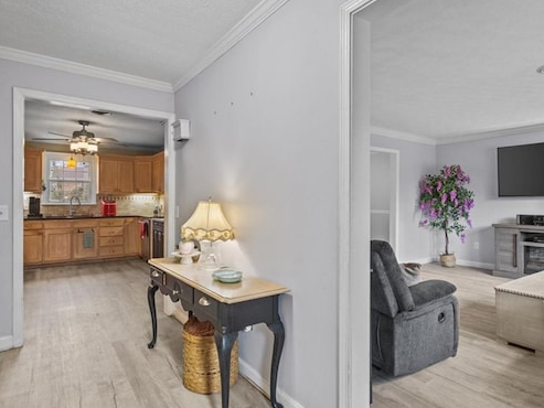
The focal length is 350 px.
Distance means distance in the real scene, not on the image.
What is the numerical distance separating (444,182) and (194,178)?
184 inches

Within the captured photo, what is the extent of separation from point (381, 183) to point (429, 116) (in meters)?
1.97

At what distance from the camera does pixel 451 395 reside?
84.4 inches

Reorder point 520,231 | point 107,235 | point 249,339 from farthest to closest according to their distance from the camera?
point 107,235 → point 520,231 → point 249,339

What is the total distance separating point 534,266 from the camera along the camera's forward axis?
5267 mm

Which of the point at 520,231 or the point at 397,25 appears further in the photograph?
the point at 520,231

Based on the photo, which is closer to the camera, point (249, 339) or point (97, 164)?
point (249, 339)

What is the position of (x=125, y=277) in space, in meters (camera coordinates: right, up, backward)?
(-2.30, -1.15, -5.49)

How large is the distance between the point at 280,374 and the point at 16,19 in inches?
115

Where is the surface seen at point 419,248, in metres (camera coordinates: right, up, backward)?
(2.77, -0.84, -6.49)

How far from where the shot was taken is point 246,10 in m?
2.25

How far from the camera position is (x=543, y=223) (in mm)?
5075

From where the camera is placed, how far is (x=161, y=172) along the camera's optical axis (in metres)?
7.28

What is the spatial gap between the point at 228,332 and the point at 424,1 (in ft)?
7.50

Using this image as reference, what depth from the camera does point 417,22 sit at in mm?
2409

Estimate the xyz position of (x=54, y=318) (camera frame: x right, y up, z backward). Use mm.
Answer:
(-2225, -1170, -3588)

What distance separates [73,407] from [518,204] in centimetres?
637

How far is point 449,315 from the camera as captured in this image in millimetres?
2567

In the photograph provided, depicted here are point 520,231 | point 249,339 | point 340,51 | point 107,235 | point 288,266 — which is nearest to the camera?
point 340,51

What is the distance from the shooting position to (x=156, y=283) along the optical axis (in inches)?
108

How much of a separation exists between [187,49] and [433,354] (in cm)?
300

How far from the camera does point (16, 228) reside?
2.89 metres

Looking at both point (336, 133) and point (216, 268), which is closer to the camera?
point (336, 133)
